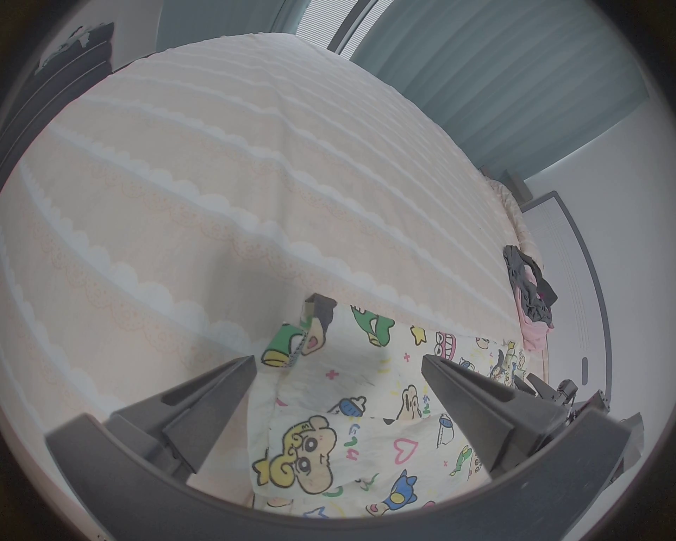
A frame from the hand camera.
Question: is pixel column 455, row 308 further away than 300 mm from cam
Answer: no

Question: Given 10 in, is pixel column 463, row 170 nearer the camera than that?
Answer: no

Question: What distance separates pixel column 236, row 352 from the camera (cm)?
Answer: about 9.6 cm

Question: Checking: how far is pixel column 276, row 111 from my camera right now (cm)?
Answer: about 18.7 cm

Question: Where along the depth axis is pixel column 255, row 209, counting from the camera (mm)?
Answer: about 133 mm

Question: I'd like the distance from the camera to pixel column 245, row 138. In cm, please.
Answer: about 15.1 cm

